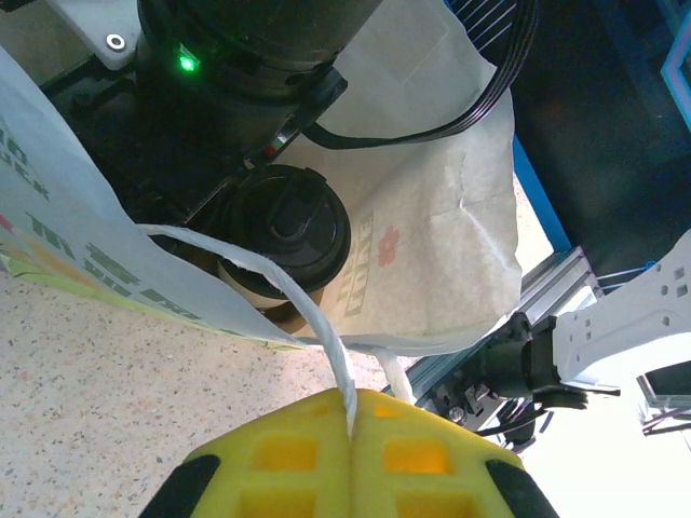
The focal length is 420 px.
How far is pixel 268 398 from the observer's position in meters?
0.366

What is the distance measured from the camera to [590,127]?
620mm

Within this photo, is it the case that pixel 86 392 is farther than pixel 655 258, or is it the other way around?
pixel 655 258

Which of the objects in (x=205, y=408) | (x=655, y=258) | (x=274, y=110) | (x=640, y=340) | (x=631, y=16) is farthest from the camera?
(x=655, y=258)

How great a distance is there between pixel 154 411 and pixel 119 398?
27 mm

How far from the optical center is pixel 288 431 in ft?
0.234

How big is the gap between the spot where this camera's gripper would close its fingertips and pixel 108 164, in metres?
0.116

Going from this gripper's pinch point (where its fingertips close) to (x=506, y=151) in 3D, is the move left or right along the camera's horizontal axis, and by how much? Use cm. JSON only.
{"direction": "right", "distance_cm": 7.4}

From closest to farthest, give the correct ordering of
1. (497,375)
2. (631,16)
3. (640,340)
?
(640,340) < (497,375) < (631,16)

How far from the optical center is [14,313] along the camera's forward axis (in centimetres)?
29.0

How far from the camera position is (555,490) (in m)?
0.528

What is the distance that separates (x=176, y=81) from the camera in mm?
124

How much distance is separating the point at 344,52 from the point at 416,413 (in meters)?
0.194

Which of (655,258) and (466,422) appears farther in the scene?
(655,258)

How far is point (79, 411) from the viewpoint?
29.4 centimetres

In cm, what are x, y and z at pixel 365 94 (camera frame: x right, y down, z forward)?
(1.1, -9.0, 23.1)

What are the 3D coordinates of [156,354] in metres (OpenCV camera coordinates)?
(-0.149, 0.076, 0.330)

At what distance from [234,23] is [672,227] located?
2.269 ft

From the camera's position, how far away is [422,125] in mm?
227

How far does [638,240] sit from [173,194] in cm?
69.4

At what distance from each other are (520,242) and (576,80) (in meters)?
0.251

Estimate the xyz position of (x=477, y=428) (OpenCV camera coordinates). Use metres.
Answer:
(0.150, 0.194, 0.475)

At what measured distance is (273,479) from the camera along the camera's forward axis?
2.31 inches

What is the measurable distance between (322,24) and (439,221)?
0.413 ft

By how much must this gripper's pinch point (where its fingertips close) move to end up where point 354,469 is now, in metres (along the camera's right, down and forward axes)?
(0.000, -0.003, -0.032)

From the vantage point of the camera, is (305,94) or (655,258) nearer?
(305,94)

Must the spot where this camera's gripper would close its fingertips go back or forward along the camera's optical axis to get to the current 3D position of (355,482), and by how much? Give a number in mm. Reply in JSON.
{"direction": "back", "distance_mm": 34}
